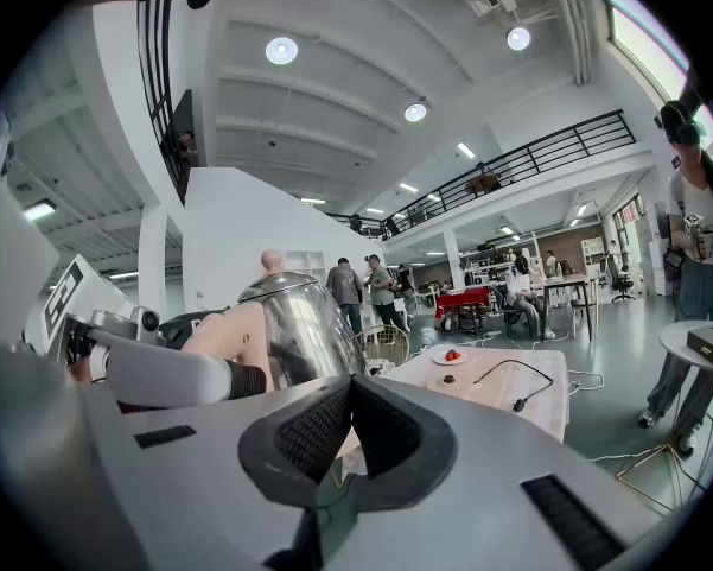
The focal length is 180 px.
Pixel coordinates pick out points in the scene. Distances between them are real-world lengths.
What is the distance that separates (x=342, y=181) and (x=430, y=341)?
18.246 ft

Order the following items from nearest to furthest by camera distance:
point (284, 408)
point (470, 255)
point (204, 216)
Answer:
point (284, 408)
point (204, 216)
point (470, 255)

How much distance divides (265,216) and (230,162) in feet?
11.158

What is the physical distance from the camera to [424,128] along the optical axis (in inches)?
152.95

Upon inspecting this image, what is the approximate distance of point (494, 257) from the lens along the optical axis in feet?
11.757

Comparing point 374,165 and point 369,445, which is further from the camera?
point 374,165

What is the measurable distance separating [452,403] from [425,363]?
2.590 ft

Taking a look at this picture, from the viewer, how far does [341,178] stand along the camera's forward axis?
18.095ft

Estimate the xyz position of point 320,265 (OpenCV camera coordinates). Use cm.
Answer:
(-62.0, -35.3, 307.0)

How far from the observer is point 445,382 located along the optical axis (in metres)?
0.537

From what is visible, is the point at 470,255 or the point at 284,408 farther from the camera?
the point at 470,255

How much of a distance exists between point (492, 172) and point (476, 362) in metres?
4.976

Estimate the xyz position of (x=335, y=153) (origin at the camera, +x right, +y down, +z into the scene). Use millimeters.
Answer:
(-622, -3982, 4676)

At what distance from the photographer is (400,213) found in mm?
5523

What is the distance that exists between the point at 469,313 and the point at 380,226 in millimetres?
4132

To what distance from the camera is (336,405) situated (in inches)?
3.36

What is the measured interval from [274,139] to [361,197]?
3.298 m

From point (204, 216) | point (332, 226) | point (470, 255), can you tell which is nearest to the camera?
point (204, 216)

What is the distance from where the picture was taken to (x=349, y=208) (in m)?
6.291

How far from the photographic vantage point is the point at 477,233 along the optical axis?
4.416 m

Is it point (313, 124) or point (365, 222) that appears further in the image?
point (365, 222)

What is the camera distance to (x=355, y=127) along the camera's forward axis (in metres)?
4.064

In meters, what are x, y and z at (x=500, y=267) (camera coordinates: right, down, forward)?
(3.333, -0.413, 3.535)
